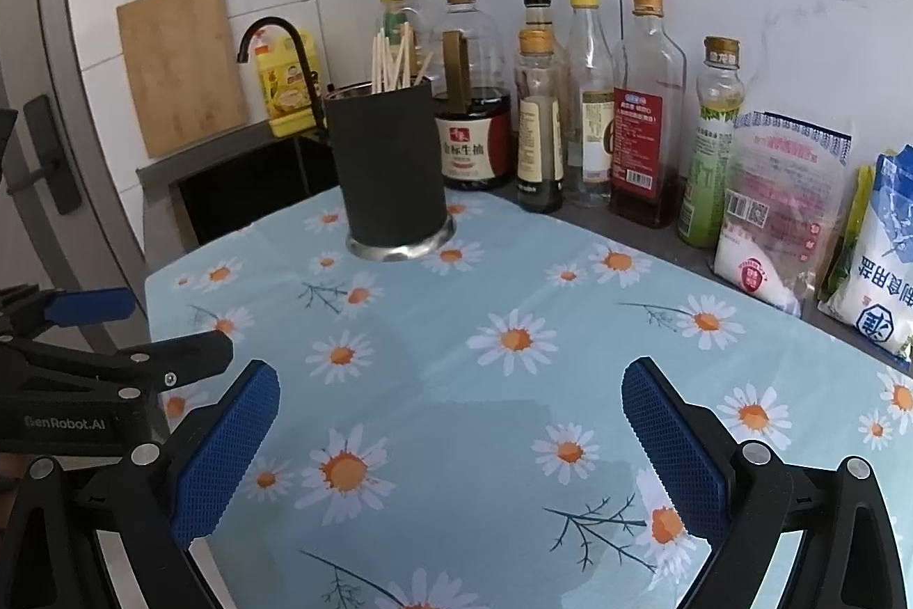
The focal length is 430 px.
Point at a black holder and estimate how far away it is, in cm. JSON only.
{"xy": [382, 137], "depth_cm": 37.4}
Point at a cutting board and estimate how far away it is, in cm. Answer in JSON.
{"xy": [177, 42], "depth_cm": 72.4}
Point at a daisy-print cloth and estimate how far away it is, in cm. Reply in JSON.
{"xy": [451, 492], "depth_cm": 21.3}
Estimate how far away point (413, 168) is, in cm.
39.9
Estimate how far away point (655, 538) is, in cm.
16.6
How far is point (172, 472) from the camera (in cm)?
6.1
